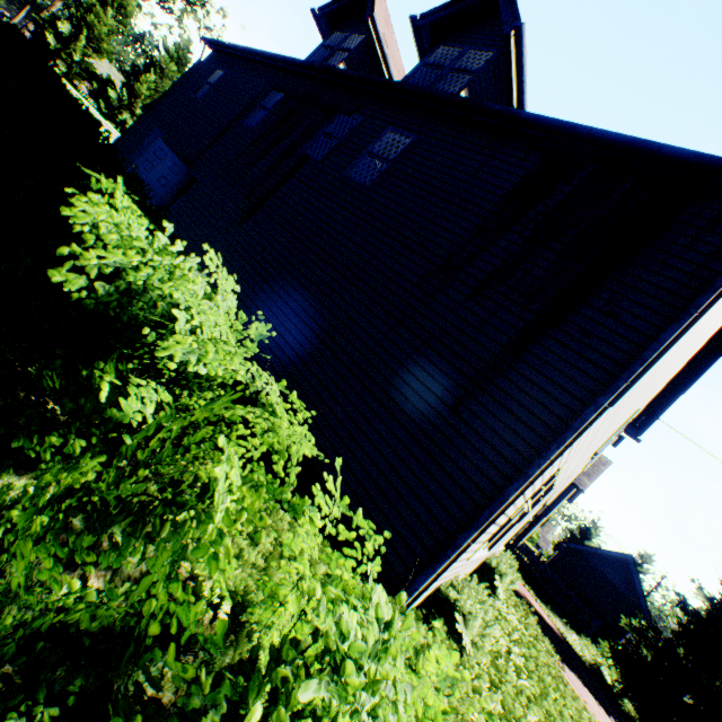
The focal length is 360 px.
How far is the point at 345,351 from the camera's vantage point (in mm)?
6262

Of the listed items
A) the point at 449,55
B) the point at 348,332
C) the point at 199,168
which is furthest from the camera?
the point at 199,168

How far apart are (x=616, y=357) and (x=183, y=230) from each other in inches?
421

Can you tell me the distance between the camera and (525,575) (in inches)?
943

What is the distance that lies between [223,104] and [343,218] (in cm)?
912

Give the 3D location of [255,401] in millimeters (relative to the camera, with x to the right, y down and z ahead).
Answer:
(-1773, 673, 6066)

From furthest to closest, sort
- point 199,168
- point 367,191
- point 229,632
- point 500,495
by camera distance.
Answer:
point 199,168, point 367,191, point 500,495, point 229,632

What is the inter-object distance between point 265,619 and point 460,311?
4767mm

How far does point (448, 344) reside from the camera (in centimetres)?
554

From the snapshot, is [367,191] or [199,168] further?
[199,168]

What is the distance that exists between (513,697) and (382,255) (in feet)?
23.5

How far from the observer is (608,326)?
4.74 m

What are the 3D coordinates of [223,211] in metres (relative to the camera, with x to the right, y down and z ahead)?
(-3.72, -4.06, 9.80)

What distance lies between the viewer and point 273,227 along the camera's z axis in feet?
28.2

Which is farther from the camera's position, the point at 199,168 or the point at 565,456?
the point at 199,168

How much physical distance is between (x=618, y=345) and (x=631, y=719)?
25.5 metres

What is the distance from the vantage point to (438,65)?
9.01 metres

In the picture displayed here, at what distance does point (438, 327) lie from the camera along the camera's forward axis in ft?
18.8

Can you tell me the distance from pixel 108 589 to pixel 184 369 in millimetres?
1321

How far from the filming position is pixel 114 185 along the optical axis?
8.70ft

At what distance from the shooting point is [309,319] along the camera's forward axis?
22.7ft

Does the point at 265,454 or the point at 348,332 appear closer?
the point at 265,454

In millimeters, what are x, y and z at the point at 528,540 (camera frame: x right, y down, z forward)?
(22391, 24050, 48250)
